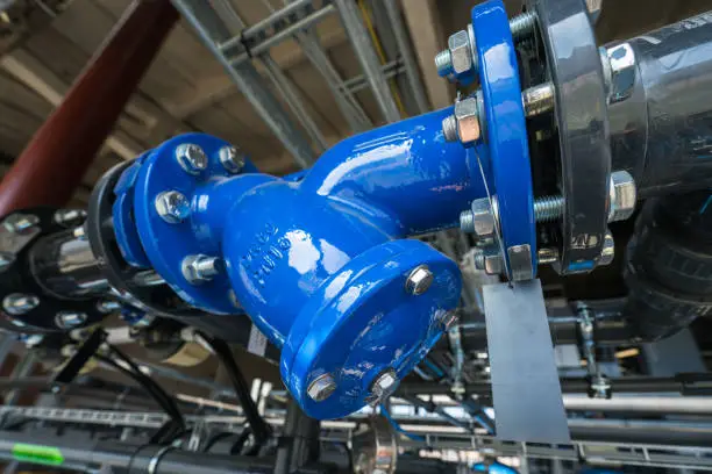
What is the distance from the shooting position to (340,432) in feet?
4.33

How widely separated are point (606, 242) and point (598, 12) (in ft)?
0.46

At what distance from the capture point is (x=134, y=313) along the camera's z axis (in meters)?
0.64

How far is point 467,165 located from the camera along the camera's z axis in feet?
1.05

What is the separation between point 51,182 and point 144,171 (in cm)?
54

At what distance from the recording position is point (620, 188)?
228mm

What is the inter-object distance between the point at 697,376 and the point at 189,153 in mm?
914

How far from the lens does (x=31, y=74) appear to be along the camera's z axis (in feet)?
5.54

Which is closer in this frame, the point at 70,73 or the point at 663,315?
the point at 663,315

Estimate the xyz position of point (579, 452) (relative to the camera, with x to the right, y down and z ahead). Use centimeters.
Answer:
(48, 46, 83)

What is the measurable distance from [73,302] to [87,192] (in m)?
2.25

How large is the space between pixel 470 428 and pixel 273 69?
1.13m

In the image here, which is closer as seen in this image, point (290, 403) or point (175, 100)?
point (290, 403)

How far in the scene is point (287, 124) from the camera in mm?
958

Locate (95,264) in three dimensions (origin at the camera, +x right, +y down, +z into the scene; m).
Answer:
(-0.36, 0.04, 0.54)

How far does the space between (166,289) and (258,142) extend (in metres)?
1.57

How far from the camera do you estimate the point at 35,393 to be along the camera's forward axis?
206 centimetres

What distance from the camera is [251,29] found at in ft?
2.51

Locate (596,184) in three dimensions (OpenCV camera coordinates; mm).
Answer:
(132, -29, 215)

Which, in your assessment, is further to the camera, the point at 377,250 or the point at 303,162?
the point at 303,162

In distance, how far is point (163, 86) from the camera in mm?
1742

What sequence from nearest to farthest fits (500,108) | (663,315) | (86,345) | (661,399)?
(500,108) < (663,315) < (86,345) < (661,399)

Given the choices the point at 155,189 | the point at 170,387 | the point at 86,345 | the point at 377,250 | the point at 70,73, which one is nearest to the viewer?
the point at 377,250
